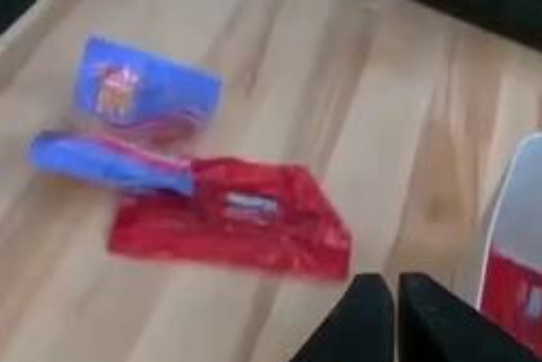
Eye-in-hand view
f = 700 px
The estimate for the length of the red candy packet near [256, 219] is 105mm.
